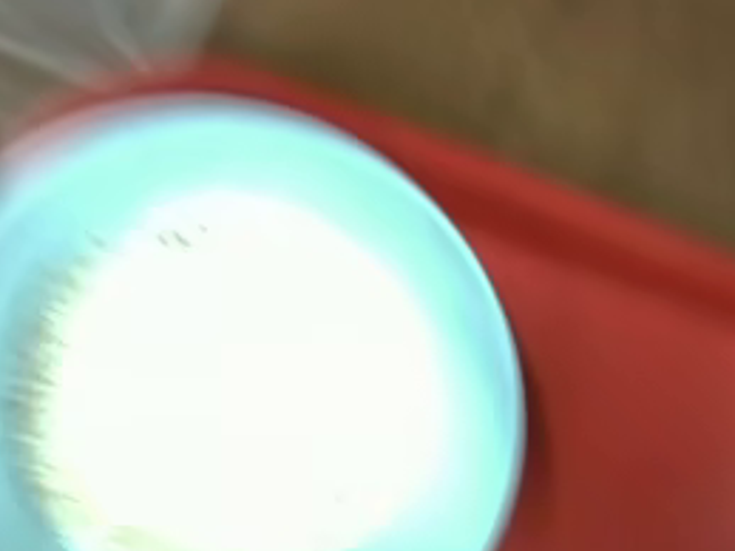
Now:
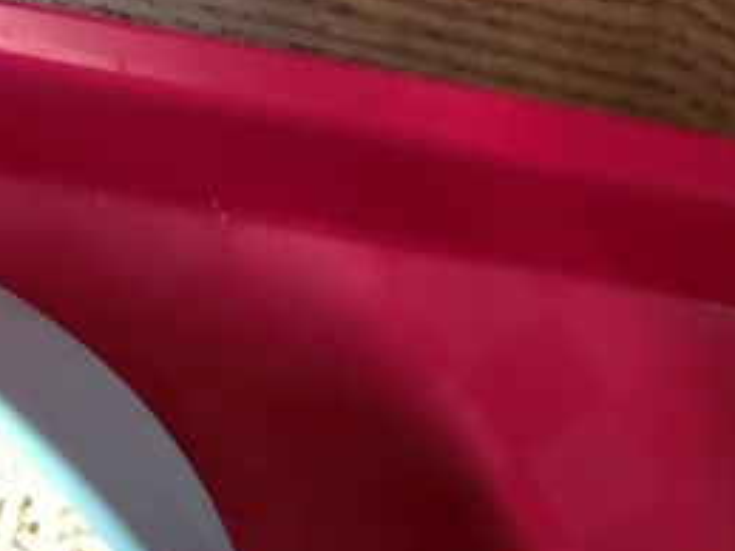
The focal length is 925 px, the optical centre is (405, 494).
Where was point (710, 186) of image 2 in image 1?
[650, 234]
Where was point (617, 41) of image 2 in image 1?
[609, 176]
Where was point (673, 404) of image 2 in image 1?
[617, 332]
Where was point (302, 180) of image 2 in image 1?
[490, 209]
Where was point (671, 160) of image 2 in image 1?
[637, 223]
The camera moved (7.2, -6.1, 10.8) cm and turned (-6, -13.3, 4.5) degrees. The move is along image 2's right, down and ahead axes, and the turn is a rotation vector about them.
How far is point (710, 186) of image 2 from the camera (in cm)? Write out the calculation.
In image 1: (650, 234)
Lens distortion: small
Corrected for the turn = (650, 234) rotated by (6, 13.3, -4.5) degrees = (886, 64)
Disparity in x = 886 − 710 = 176 px
Pixels from centre = 886 − 405 = 481 px
Depth = (focal length × move right − pixels from centre × move ahead) / disparity = (925 × 7.2 − 481 × 10.8) / 176 = (6660 − 5194.8) / 176 = 1465.2 / 176 = 8.3 cm
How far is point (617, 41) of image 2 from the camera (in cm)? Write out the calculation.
In image 1: (609, 176)
Lens distortion: small
Corrected for the turn = (609, 176) rotated by (6, 13.3, -4.5) degrees = (832, 4)
Disparity in x = 832 − 617 = 215 px
Pixels from centre = 832 − 405 = 427 px
Depth = (focal length × move right − pixels from centre × move ahead) / disparity = (925 × 7.2 − 427 × 10.8) / 215 = (6660 − 4611.6) / 215 = 2048.4 / 215 = 9.5 cm
